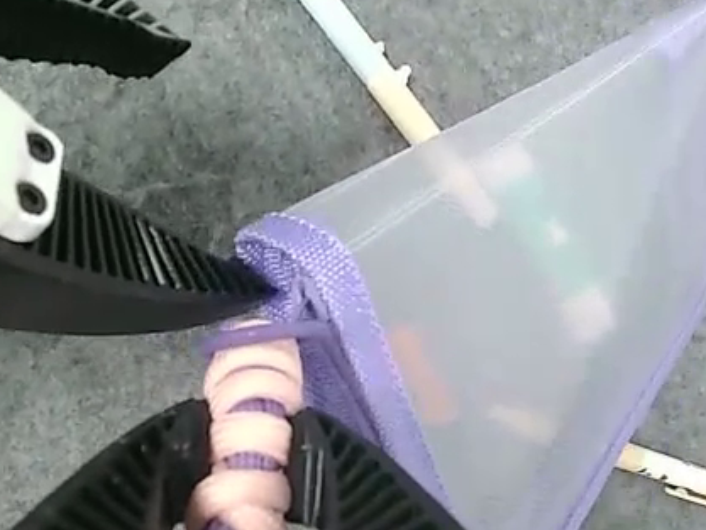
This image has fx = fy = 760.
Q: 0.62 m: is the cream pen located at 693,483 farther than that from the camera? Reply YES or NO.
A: NO
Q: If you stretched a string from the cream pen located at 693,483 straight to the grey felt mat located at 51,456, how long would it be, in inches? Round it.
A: approximately 10 in
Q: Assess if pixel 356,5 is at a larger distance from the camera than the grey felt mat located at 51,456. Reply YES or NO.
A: YES
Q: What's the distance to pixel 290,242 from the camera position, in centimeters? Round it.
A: approximately 16 cm
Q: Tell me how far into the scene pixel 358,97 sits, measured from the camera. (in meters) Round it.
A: approximately 0.30 m
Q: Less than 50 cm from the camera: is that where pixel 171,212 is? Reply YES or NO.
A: YES
